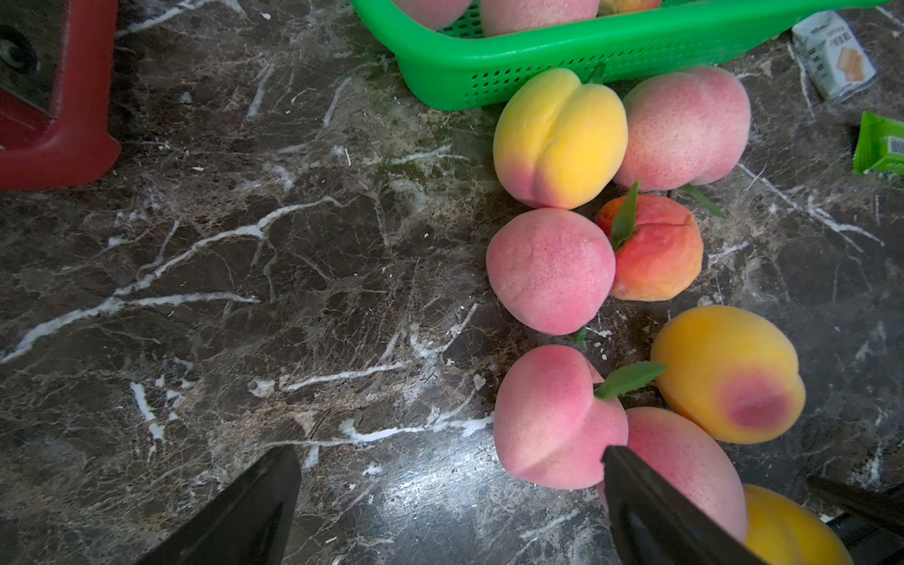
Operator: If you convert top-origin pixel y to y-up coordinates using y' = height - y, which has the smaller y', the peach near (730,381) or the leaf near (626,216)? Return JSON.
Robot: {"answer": "the peach"}
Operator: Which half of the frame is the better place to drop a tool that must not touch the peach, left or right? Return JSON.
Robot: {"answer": "left"}
